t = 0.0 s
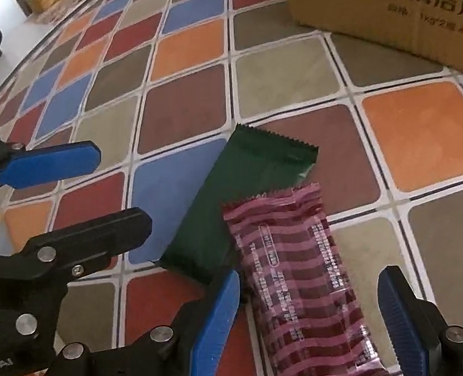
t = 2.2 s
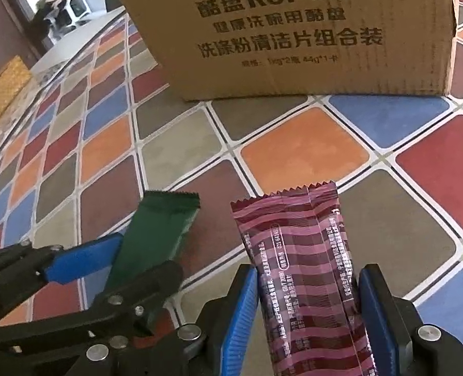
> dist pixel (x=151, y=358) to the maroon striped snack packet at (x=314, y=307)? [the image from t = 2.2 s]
approx 6.2cm
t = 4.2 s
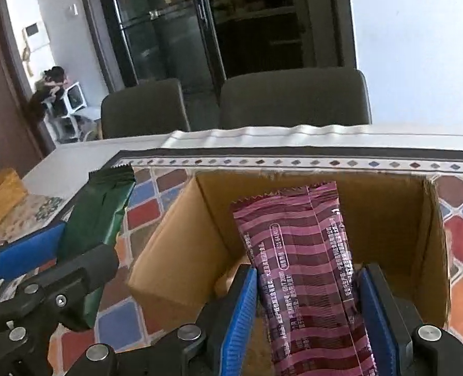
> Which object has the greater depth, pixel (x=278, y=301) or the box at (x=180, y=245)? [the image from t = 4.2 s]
The box at (x=180, y=245) is more distant.
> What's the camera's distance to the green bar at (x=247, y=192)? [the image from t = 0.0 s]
It's roughly 15.6cm from the lens.
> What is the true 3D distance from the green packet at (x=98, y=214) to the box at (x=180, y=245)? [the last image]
Estimated: 15.3cm.
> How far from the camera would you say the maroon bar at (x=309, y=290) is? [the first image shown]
The depth is 12.1cm.
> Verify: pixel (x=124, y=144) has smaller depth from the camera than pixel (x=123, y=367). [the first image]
No
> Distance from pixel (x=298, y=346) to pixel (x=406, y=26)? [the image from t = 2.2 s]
Estimated: 17.6cm.
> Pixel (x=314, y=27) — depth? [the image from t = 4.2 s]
Depth: 139.8cm.
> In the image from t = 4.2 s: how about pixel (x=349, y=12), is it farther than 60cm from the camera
Yes
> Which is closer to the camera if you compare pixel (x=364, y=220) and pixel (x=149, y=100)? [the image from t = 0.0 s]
Pixel (x=364, y=220) is in front.
